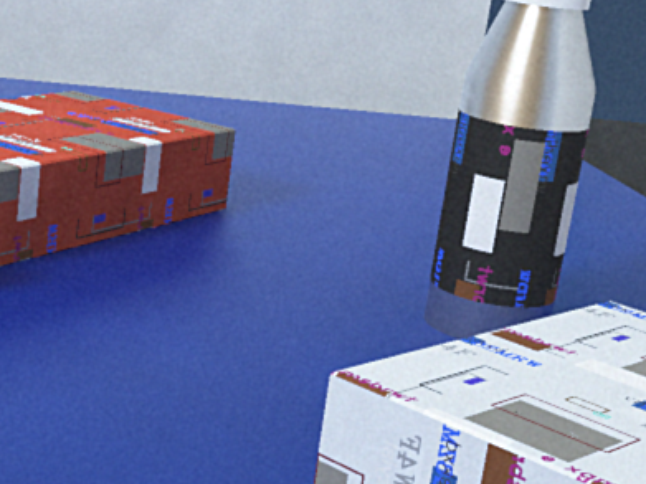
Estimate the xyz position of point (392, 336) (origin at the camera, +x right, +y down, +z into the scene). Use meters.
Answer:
(0.024, 0.033, 0.518)

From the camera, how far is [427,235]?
0.668 meters

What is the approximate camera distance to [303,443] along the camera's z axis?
0.411 m

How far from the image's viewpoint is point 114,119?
2.090ft

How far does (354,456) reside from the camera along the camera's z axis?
35.1 cm

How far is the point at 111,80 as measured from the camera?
1083 millimetres

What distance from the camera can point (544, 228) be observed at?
1.689ft

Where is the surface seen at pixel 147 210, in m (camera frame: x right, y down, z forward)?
(-0.073, -0.013, 0.607)

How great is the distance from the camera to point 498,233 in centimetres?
51.3

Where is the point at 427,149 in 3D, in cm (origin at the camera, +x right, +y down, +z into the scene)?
(6.1, -5.4, 87.3)

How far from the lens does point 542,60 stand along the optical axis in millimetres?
501

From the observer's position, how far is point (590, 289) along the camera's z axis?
0.615m
